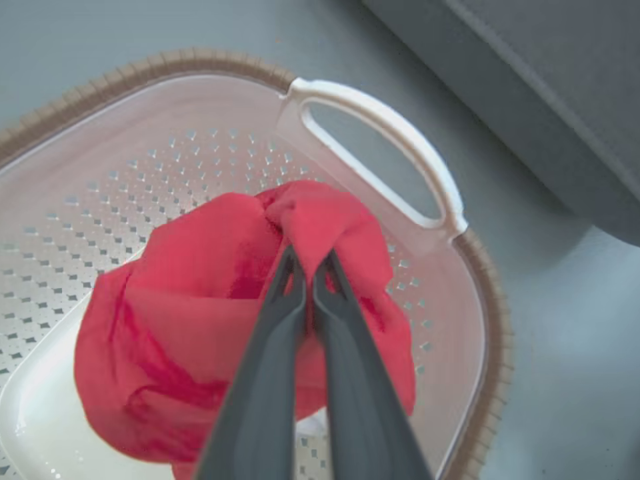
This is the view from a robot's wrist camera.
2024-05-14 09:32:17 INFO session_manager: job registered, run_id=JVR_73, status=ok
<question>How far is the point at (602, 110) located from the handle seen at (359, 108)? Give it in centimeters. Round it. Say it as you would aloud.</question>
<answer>Twenty centimetres</answer>
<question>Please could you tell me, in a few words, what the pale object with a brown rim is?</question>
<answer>A plastic basket</answer>
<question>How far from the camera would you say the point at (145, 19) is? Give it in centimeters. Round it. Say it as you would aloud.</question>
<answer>Thirty-three centimetres</answer>
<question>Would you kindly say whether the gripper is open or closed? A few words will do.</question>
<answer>Closed, pinching something</answer>
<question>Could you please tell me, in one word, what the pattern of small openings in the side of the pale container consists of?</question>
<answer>Holes</answer>
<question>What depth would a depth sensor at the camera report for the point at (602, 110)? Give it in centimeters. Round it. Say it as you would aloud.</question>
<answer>Twenty-two centimetres</answer>
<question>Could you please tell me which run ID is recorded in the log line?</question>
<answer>The run ID recorded in the log line is JVR_73.</answer>
